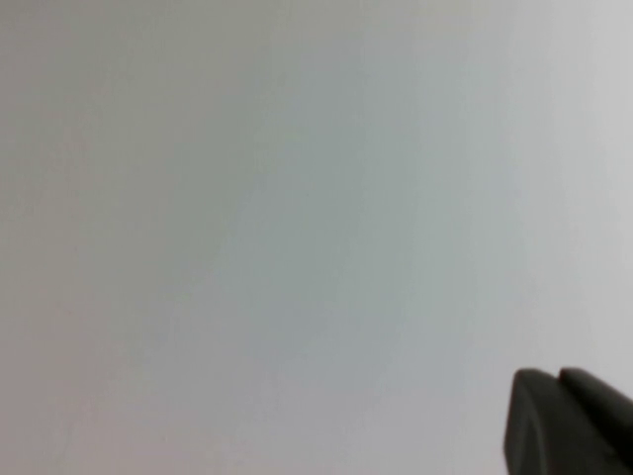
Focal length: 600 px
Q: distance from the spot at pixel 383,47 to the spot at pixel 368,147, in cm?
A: Around 9 cm, point to point.
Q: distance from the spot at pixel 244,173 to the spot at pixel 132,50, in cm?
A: Around 15 cm, point to point.
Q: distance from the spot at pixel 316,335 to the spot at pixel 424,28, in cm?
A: Around 29 cm, point to point.
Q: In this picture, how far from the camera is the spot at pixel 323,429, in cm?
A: It's roughly 56 cm from the lens.
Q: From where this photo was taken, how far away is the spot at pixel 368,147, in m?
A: It's about 0.55 m away.
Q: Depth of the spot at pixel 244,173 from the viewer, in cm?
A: The depth is 56 cm.
